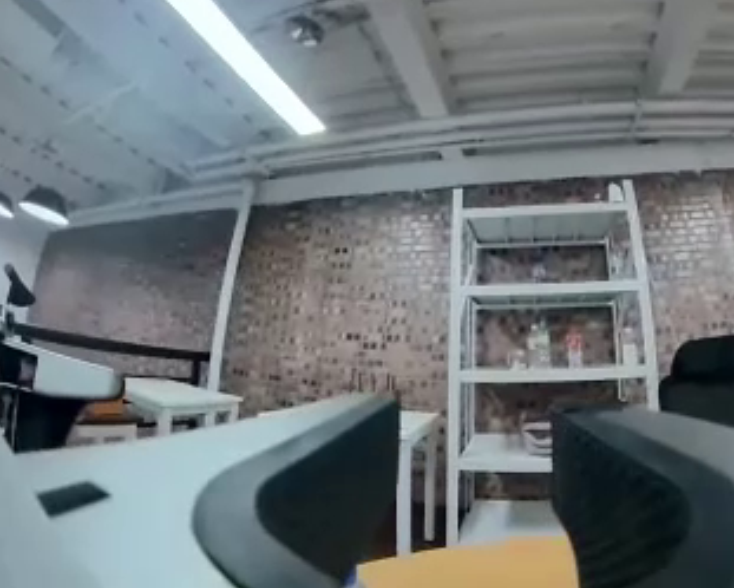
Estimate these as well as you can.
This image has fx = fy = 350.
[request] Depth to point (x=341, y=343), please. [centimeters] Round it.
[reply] Close to 281 cm.
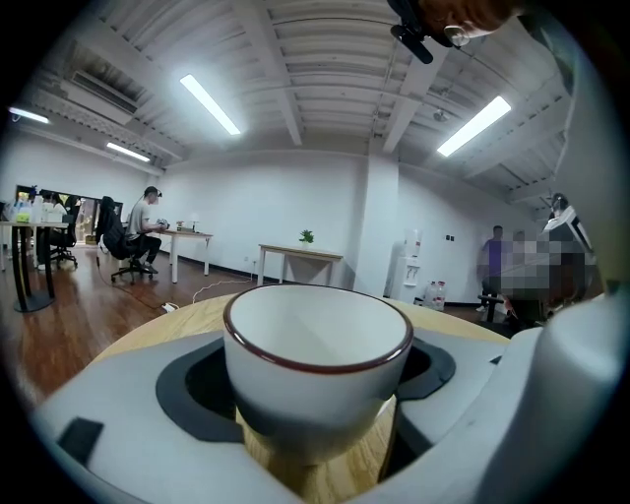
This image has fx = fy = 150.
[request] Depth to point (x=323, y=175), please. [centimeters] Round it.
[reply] Close to 252 cm.
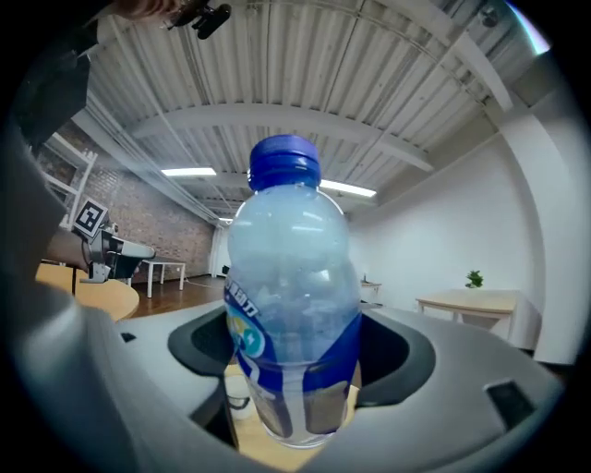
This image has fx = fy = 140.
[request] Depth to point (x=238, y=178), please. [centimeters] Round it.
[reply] Close to 293 cm.
